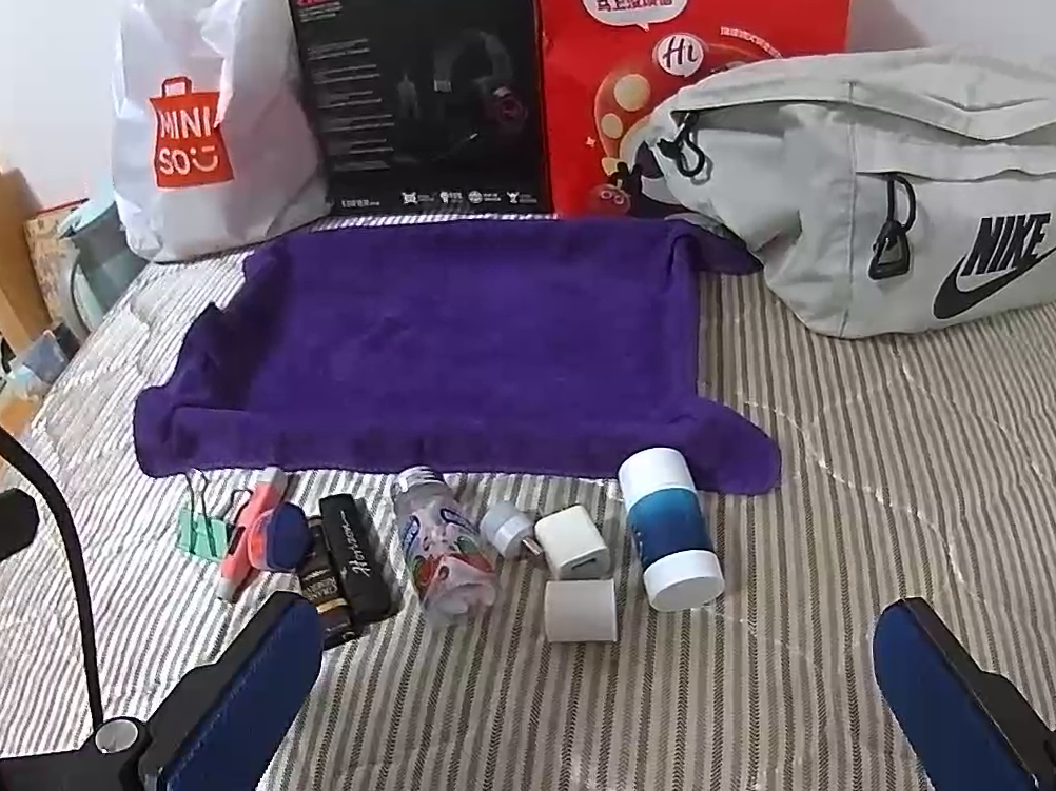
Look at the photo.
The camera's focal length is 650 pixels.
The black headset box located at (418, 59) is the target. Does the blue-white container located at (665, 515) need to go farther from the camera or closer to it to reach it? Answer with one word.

farther

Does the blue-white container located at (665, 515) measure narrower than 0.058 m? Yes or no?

yes

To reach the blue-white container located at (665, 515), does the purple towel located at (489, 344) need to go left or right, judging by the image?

right

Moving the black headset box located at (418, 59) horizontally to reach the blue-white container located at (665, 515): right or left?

right

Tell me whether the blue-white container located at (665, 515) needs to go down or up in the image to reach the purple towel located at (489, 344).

up

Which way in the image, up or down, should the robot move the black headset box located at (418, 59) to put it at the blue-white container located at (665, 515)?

down

